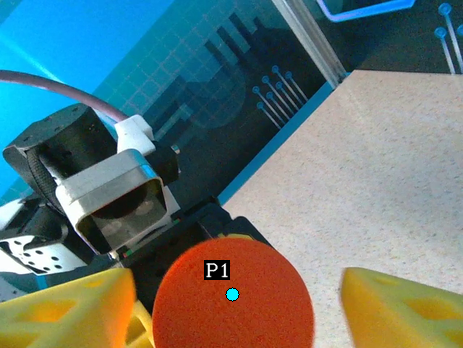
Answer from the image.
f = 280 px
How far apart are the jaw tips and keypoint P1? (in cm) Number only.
0.5

